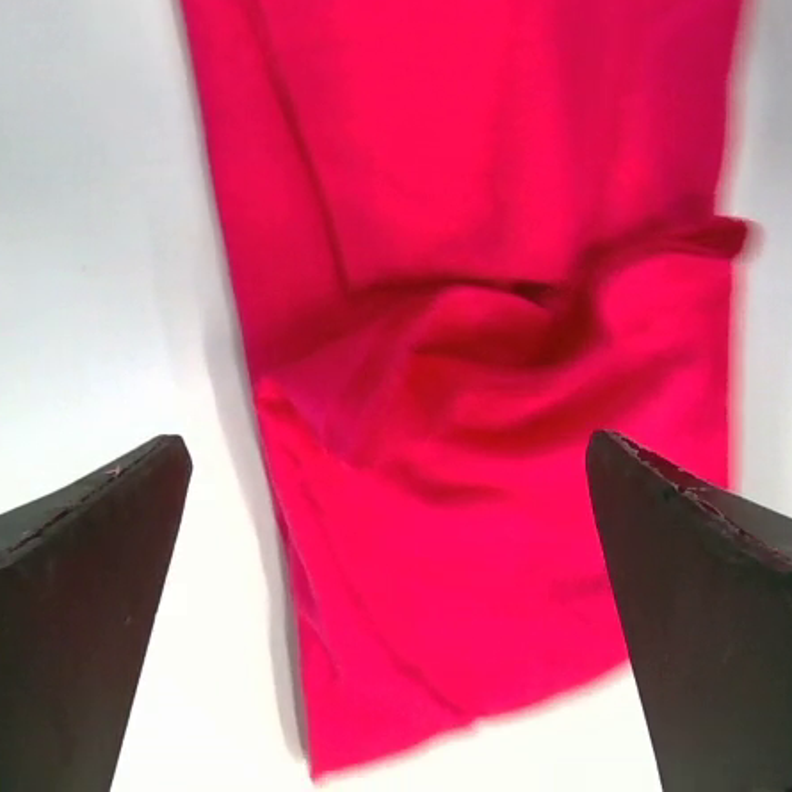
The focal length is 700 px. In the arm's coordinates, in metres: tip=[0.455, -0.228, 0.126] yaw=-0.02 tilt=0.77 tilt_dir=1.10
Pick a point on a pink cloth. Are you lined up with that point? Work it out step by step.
Pink cloth: pixel (467, 132)
Spot straight below the gripper: (280, 371)
Offset right in the picture: about 0.072 m
Offset up in the picture: about 0.079 m
Picture right, in the arm's axes = (cos(yaw), sin(yaw)) = (cos(-0.02), sin(-0.02)) = (1.000, -0.020)
Picture up, in the arm's axes = (-sin(yaw), cos(yaw)) = (0.020, 1.000)
Move = offset right * picture right + offset up * picture up = 0.072 * (1.000, -0.020) + 0.079 * (0.020, 1.000) = (0.074, 0.078) m
Target = tip + move = (0.455, -0.228) + (0.074, 0.078) = (0.529, -0.150) m
Length of the move = sqrt(0.074^2 + 0.078^2) = 0.108 m
Lined up (within 0.02 m)? 0.108 >= 0.02, so no
